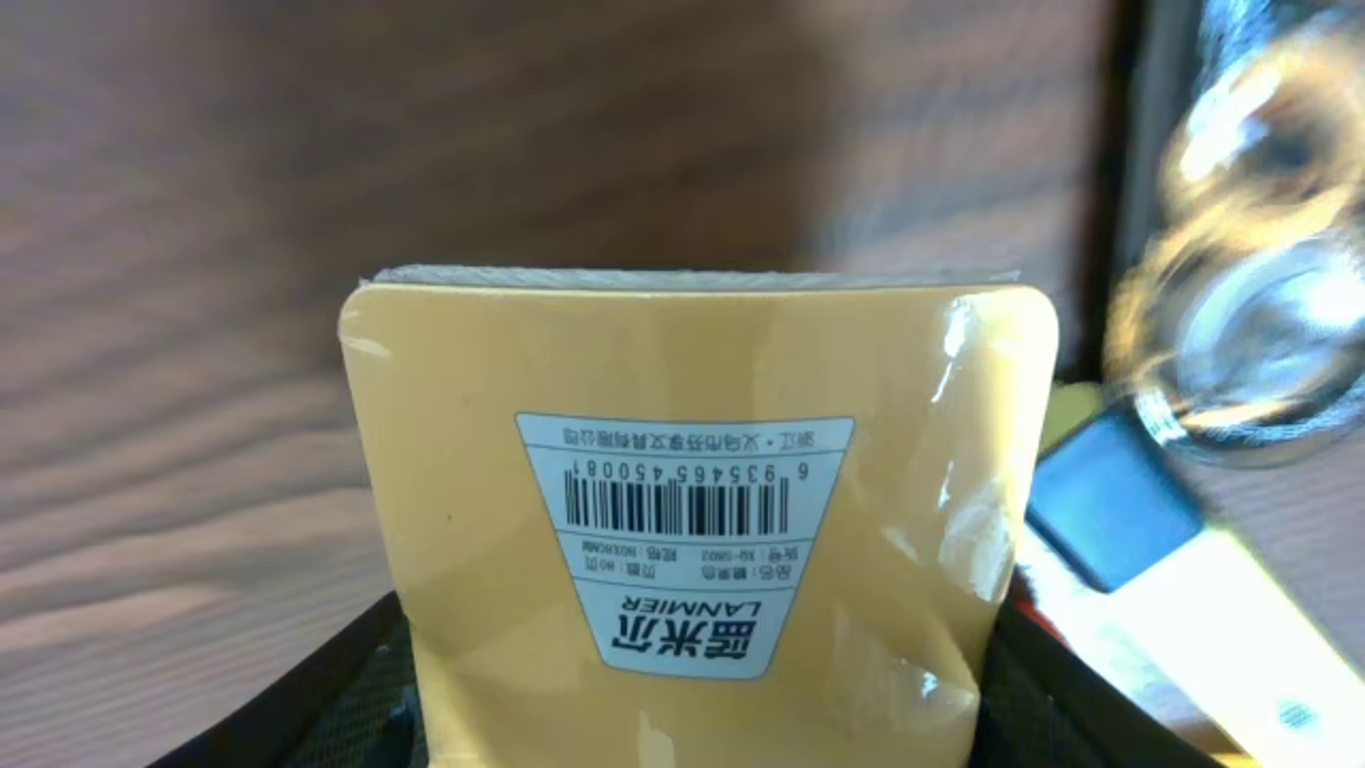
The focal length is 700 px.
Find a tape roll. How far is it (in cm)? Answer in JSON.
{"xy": [1263, 167], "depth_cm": 9.9}
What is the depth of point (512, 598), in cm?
7.3
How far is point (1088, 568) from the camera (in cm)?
11.9
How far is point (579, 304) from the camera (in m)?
0.06
